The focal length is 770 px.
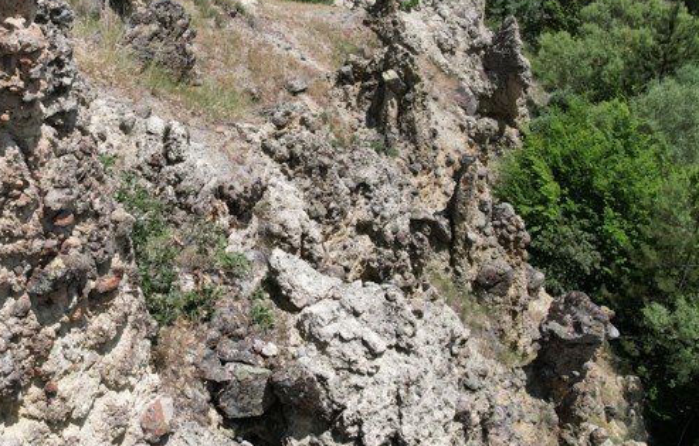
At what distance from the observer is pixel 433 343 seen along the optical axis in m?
7.67

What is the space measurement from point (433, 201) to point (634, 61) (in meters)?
23.7

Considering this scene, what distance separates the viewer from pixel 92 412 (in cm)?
573

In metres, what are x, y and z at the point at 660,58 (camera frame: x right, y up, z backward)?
(13.11, 7.19, -34.78)

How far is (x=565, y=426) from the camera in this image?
12.6 meters

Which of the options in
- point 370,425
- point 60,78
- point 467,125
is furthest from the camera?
point 467,125

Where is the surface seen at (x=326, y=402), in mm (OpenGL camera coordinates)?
(-225, -1504, -6741)

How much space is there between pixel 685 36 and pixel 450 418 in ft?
106

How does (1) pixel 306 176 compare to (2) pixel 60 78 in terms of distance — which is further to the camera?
(1) pixel 306 176

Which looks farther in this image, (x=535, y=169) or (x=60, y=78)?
(x=535, y=169)

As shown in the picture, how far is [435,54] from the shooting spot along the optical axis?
19093 mm

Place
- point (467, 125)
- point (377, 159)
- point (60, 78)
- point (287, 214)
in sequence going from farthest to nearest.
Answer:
point (467, 125)
point (377, 159)
point (287, 214)
point (60, 78)

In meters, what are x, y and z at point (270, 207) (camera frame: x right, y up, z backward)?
(-0.92, 0.18, -8.74)

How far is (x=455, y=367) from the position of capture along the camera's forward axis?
861 cm

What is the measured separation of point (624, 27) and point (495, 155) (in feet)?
63.0

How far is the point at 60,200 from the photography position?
528cm

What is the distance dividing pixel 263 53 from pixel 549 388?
771cm

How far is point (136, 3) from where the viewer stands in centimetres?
1351

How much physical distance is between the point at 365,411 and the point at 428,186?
834 centimetres

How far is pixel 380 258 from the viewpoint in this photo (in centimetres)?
1001

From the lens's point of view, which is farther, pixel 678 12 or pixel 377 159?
pixel 678 12

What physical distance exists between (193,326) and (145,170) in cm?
169

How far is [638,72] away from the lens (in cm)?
3474
